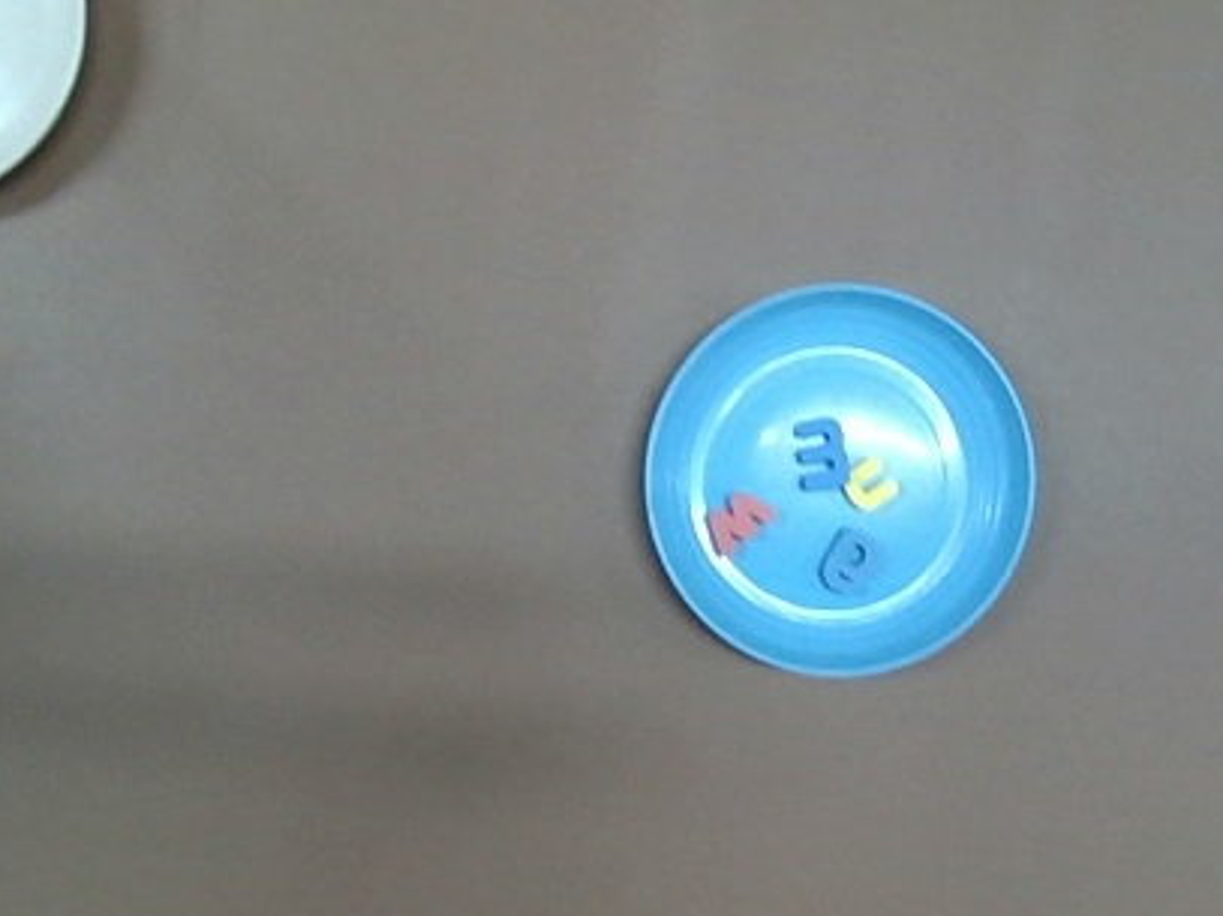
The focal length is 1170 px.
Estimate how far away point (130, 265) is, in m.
0.598
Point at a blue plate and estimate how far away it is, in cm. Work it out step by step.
Position in the image: (842, 476)
Edges: (647, 480), (1035, 480)
Apparent span = 1035 - 647 = 388 px
Actual span ~ 19.6 cm
Distance = focal length * actual span / apparent span = 1170 * 19.6 / 388 = 59.1 cm
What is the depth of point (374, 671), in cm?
61.5
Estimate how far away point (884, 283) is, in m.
0.603
